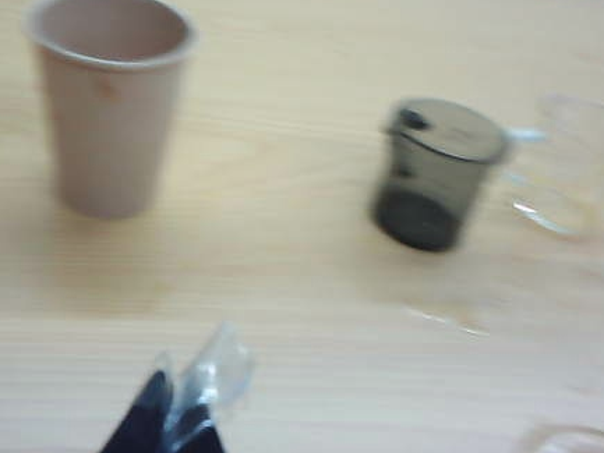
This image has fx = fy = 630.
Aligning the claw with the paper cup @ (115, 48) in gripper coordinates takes 52 mm to the left and 32 mm down.
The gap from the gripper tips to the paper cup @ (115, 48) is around 243 mm.
